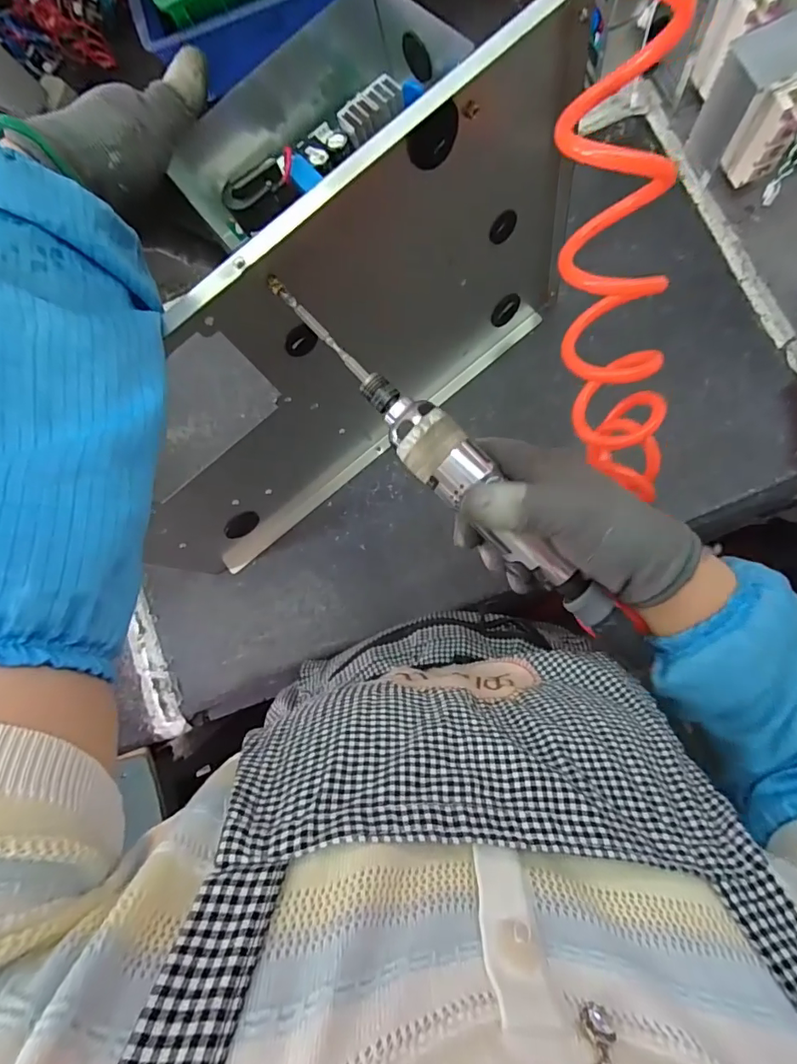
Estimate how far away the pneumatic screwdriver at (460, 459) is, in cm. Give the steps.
Opposite edges: (268, 278), (610, 622)
True size parallel to the image plane: about 30.2 cm
Apparent size = sqrt((610 - 268)^2 + (622 - 278)^2) = 485 px
Focal length: about 480 px
Distance from the camera = focal length * true size / apparent size = 480 * 30.2 / 485 = 29.9 cm
